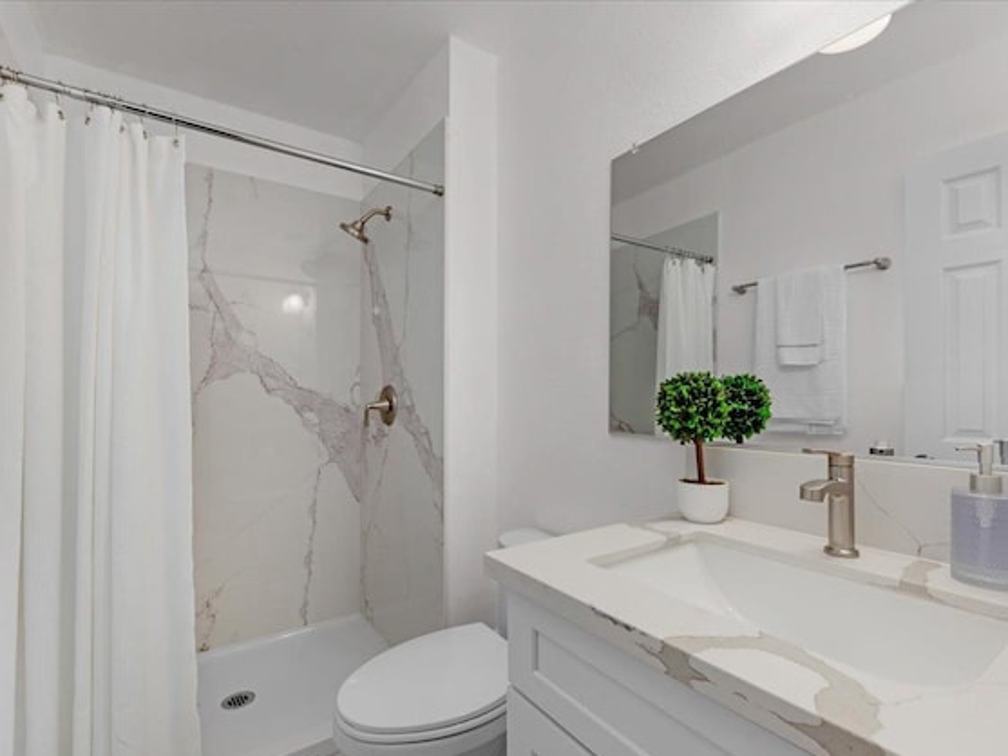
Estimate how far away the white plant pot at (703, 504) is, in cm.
94.9
